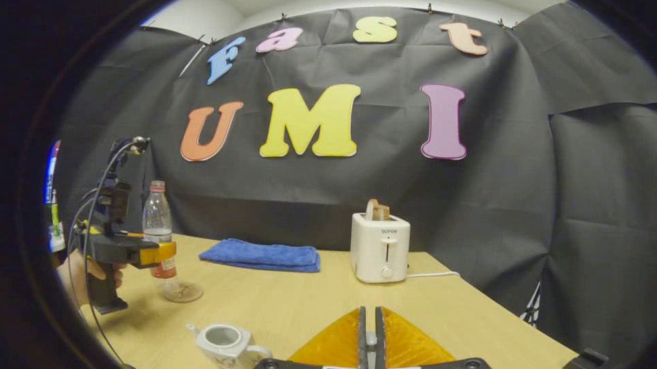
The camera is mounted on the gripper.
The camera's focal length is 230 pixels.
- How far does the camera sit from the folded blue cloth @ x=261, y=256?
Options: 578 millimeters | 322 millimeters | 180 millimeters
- 578 millimeters
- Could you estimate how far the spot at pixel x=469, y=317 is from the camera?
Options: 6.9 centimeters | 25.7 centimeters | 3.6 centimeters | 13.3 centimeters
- 25.7 centimeters
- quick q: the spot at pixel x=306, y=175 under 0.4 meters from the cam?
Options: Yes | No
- No
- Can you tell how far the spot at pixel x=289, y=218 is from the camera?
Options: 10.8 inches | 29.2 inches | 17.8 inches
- 29.2 inches
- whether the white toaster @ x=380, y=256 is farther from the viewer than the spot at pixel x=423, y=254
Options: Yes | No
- No
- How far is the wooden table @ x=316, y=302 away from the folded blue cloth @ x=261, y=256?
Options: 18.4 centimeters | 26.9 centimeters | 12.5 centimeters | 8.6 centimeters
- 26.9 centimeters
